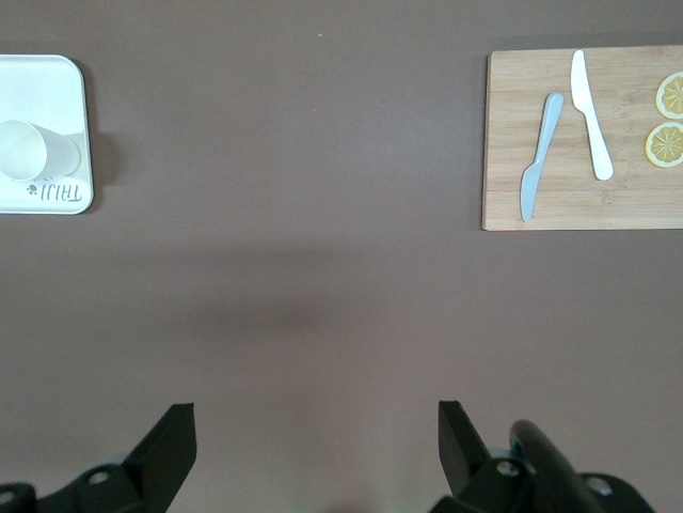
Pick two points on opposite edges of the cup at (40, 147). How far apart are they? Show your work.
Real size ≈ 7.2 cm
Opposite edges: (40, 126), (40, 177)
Size in pixels = 177 - 126 = 51 px
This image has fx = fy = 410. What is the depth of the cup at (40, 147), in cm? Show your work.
Depth = focal length · real size / size in pixels = 410 · 7.2 / 51 = 57.9 cm
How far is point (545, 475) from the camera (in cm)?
10.1
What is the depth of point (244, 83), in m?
0.580
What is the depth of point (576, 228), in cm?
58.4
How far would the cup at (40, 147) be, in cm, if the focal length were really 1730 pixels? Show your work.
Depth = focal length · real size / size in pixels = 1730 · 7.2 / 51 = 244.2 cm
